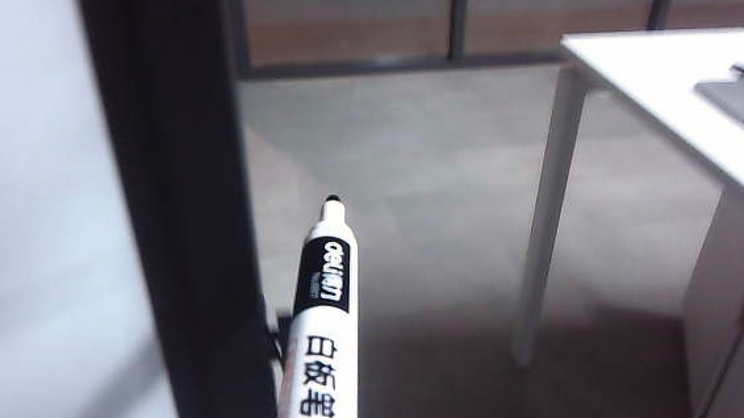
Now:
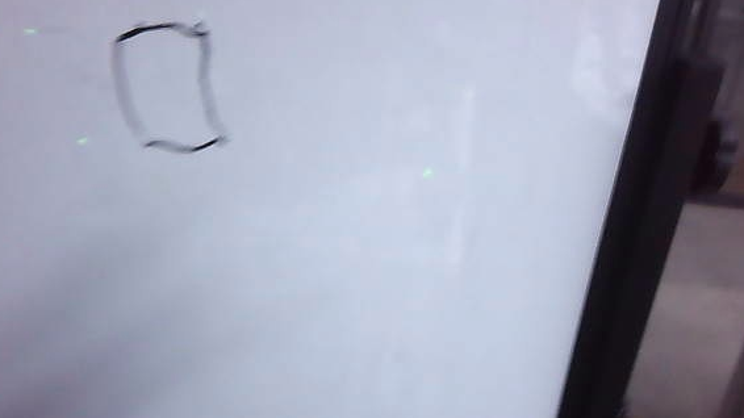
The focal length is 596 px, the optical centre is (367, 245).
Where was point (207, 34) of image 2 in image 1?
out of view
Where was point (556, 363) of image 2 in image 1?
[118, 285]
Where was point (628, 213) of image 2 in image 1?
out of view
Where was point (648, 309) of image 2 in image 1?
[229, 116]
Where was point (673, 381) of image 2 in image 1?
[485, 250]
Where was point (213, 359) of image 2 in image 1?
out of view
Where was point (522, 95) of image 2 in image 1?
out of view
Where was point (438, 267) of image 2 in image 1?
out of view
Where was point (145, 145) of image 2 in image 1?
out of view
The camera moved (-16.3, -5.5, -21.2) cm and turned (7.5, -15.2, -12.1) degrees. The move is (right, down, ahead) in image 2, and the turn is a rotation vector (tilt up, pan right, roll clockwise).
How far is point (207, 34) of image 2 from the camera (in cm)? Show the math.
Match in image 1: out of view, so can't triangulate
Depth by eye ~ 34.6 cm
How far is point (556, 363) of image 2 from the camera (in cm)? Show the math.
Match in image 1: (118, 285)
Lens distortion: small
Corrected for the turn = (118, 285) rotated by (-7.5, 15.2, 12.1) degrees = (276, 324)
Disparity in x = 276 - 556 = -280 px
Pixels from centre = 276 - 367 = -91 px
Depth = (focal length * move right - pixels from centre * move ahead) / disparity = (596 * (-16.3) - (-91) * (-21.2)) / (-280) = (-9714.8 - 1929.2) / (-280) = -11644 / (-280) = 41.6 cm
